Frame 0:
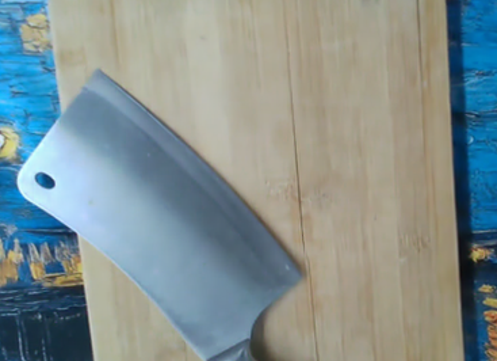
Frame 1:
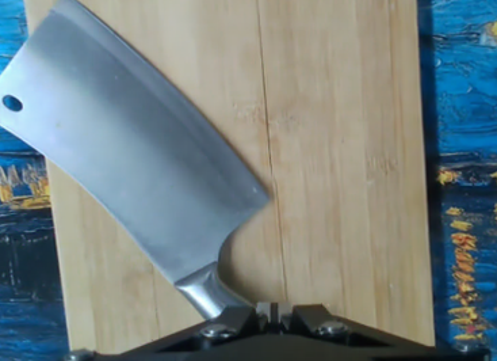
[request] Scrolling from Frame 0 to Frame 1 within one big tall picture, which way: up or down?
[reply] down
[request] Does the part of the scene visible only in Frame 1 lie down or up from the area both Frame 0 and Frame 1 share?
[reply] down
